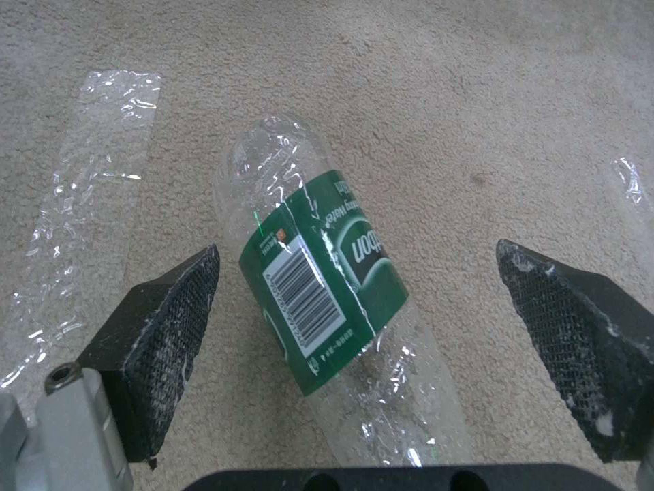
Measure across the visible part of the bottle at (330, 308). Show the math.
Actual size ~ 5.5 cm
Opposite edges: (277, 336), (396, 274)
Size in pixels = sqrt((396 - 277)**2 + (336 - 274)**2) = 134 px
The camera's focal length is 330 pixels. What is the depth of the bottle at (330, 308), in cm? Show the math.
Distance = focal length * actual size / size in pixels = 330 * 5.5 / 134 = 13.5 cm
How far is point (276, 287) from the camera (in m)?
0.14
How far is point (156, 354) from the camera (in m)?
0.08
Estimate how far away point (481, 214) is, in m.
0.25
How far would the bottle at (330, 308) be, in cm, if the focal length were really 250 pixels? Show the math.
Distance = focal length * actual size / size in pixels = 250 * 5.5 / 134 = 10.3 cm
